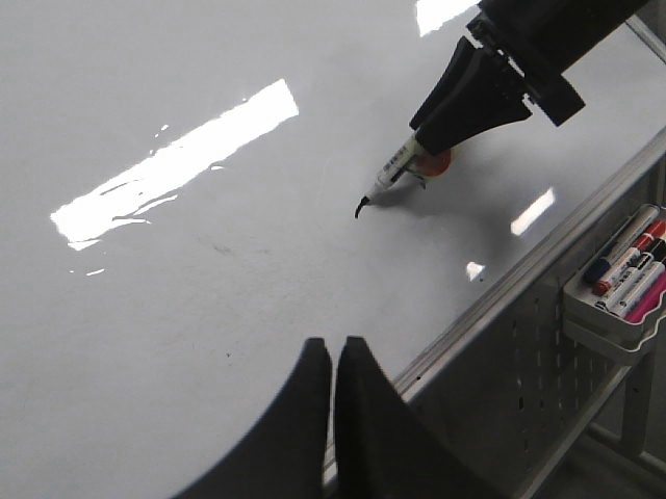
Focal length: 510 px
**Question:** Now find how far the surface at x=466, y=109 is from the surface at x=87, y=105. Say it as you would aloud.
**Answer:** Twenty-six centimetres

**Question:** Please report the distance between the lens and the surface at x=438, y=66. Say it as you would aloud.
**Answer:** Forty-five centimetres

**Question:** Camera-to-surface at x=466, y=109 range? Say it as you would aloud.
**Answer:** Thirty-four centimetres

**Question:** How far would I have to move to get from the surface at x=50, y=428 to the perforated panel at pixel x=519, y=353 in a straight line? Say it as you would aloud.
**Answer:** Forty-four centimetres

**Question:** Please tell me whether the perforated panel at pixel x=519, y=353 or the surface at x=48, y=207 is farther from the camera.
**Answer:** The perforated panel at pixel x=519, y=353

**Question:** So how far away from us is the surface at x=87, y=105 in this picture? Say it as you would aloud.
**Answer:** Thirty-six centimetres

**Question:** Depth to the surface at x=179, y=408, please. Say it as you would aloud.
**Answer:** Thirty-one centimetres

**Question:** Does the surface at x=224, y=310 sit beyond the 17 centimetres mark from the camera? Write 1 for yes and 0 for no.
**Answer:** 1

